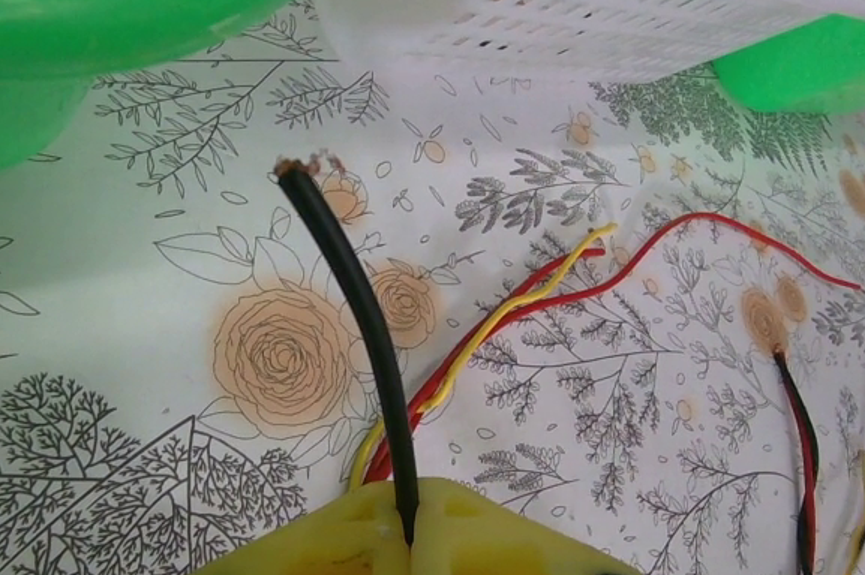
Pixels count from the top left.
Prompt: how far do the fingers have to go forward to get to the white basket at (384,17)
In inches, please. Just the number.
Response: 4.8

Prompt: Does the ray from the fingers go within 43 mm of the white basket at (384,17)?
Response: no

